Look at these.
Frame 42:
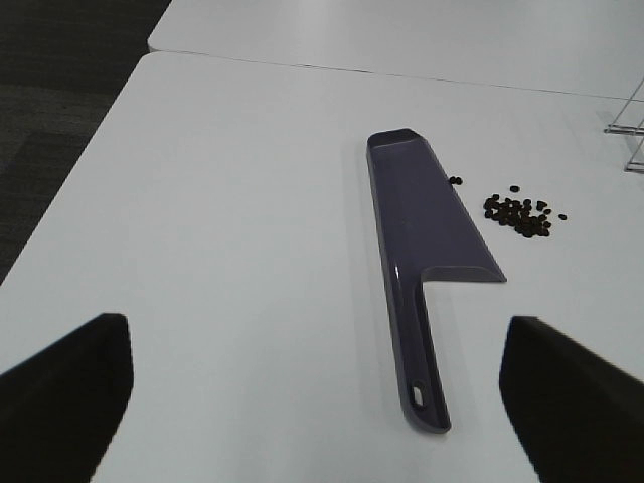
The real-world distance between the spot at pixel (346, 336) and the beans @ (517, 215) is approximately 22.1 cm.
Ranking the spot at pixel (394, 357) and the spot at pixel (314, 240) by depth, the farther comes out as the spot at pixel (314, 240).
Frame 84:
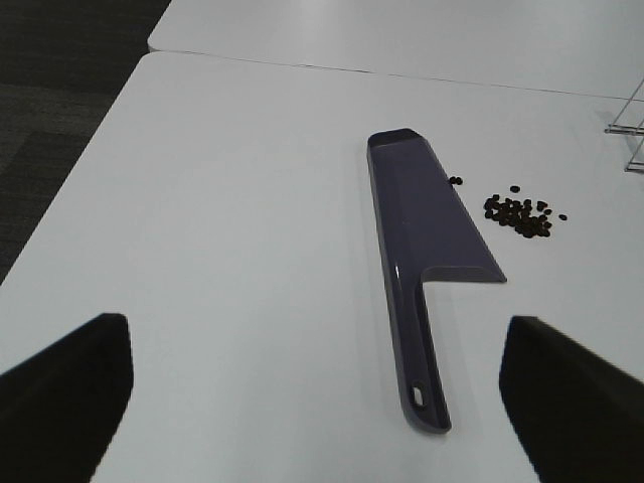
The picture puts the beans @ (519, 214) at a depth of 49.1 cm.
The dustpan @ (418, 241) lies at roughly 45.3 cm from the camera.
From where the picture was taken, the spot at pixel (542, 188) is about 51.7 cm away.
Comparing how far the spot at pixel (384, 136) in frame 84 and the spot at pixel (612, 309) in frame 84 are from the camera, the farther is the spot at pixel (384, 136) in frame 84.
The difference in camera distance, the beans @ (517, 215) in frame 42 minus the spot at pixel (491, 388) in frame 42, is 12.0 cm.
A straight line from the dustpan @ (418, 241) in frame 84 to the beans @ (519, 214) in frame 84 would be 11.6 cm long.
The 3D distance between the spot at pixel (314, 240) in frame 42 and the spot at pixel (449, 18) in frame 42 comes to 48.5 cm.
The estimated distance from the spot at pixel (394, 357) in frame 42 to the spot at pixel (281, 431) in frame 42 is 10.1 cm.
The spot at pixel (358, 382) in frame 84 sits 36.5 cm from the camera.
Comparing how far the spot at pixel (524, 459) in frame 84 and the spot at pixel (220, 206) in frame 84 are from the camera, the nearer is the spot at pixel (524, 459) in frame 84.
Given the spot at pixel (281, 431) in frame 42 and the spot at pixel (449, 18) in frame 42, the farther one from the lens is the spot at pixel (449, 18) in frame 42.
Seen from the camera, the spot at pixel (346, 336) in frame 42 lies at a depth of 39.0 cm.
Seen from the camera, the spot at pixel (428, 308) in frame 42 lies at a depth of 41.1 cm.
